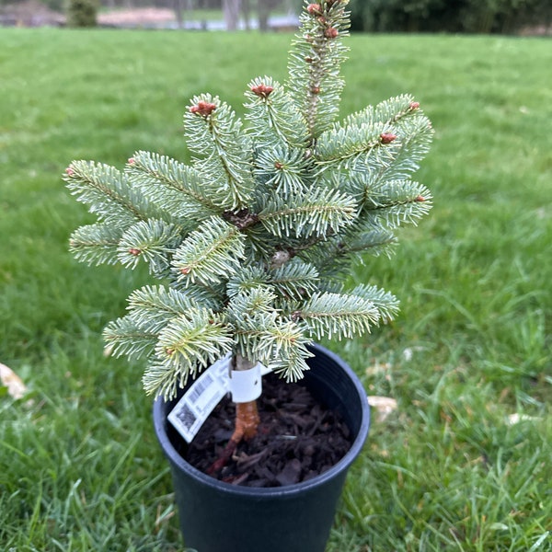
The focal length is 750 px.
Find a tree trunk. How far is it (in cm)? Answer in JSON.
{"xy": [240, 422], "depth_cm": 60.6}
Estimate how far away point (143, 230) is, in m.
0.475
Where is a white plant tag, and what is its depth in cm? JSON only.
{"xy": [213, 395], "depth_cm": 59.5}
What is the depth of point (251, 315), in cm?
46.8
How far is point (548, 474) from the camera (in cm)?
68.9
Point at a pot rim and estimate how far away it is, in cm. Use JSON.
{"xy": [273, 489], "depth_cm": 53.0}
